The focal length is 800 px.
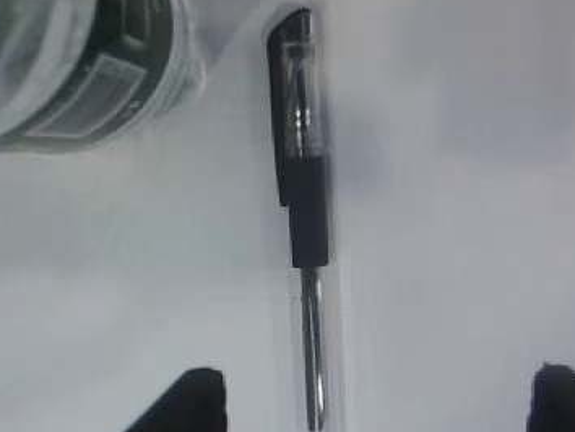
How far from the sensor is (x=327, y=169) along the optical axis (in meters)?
0.22

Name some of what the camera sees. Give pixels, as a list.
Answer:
- black-capped clear pen (311,322)

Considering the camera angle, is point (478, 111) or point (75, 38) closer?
point (75, 38)

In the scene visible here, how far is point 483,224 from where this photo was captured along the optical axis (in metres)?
0.22

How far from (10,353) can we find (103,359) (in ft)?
0.08

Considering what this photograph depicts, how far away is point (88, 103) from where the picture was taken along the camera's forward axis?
15.4cm

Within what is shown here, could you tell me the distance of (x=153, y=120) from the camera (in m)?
0.22

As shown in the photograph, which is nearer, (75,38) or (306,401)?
(75,38)

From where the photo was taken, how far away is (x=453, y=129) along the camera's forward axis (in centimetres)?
21.4

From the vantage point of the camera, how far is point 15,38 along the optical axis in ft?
0.39

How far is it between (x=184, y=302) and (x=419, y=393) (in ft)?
0.23

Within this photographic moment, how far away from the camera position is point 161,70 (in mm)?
183

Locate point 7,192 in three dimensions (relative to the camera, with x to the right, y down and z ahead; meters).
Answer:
(-0.076, -0.006, 0.228)

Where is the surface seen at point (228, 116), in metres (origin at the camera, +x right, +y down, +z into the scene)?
(-0.016, -0.027, 0.220)

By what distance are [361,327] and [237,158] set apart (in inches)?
2.29

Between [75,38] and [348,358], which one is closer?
[75,38]

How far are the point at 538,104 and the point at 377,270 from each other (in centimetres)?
6.3

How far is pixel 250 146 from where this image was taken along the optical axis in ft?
0.72
